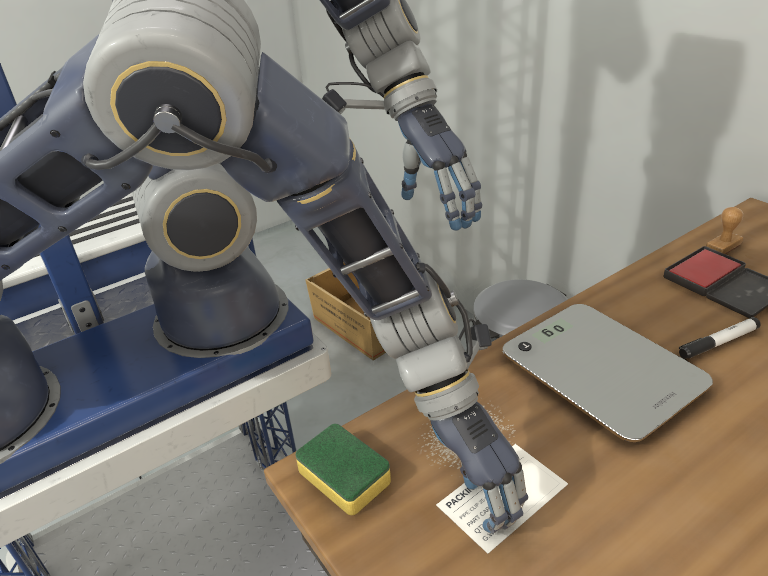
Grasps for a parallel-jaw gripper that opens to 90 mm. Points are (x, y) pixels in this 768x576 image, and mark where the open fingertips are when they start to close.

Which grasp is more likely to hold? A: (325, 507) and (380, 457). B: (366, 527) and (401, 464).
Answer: A

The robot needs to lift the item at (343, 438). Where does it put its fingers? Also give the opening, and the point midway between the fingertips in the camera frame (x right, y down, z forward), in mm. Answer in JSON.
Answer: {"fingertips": [[328, 509], [393, 467]], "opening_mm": 89, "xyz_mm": [-24, 221, 693]}

